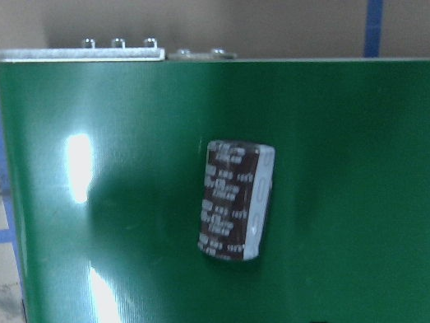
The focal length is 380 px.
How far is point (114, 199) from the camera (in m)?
0.196
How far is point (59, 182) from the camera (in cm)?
19.2
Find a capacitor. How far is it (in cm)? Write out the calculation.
Pixel: (236, 201)
Edges: (229, 260), (242, 141)
Apparent size = √((242 − 229)² + (260 − 141)²) = 120 px
Physical size ≈ 6.1 cm
Distance from the camera = focal length × physical size ÷ apparent size = 380 × 6.1 ÷ 120 = 19.3 cm
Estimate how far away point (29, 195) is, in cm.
19.3
